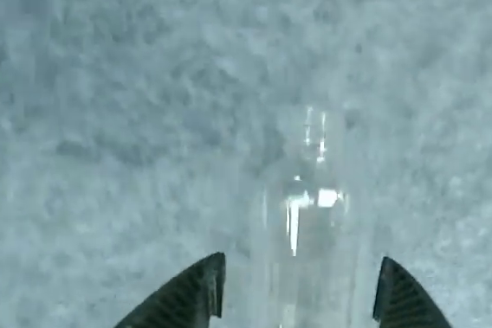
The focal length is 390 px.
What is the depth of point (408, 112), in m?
0.141
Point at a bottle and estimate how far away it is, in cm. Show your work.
Pixel: (309, 224)
Edges: (251, 254), (362, 254)
Span in the image = 362 − 251 = 111 px
Actual span ≈ 4.5 cm
Depth = focal length × actual span ÷ span in the image = 390 × 4.5 ÷ 111 = 15.8 cm
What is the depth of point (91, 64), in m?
0.136
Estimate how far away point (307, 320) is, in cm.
16.5
